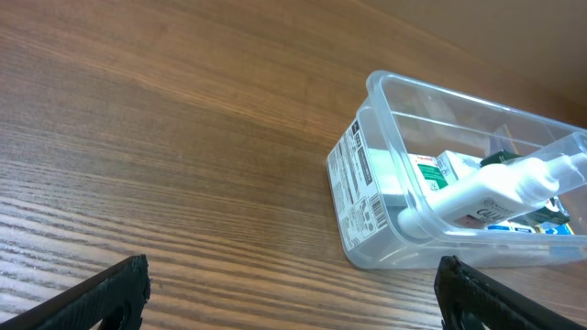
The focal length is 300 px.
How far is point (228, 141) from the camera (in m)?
0.26
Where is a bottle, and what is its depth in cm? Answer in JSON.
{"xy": [504, 192], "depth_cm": 19.1}
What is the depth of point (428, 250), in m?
0.20
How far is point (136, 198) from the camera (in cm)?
20.2
